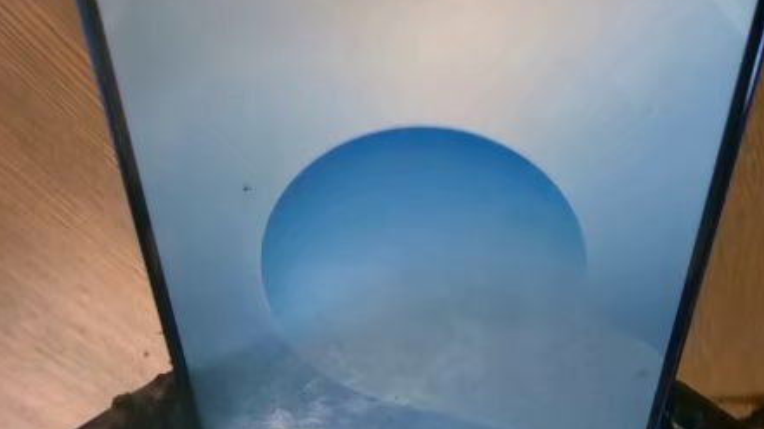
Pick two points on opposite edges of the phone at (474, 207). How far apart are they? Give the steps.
Actual size ≈ 7.8 cm
Edges: (132, 207), (719, 207)
Size in the image = 719 − 132 = 587 px
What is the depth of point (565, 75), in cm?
6.5
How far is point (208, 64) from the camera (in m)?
0.067
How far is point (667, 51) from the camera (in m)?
0.064
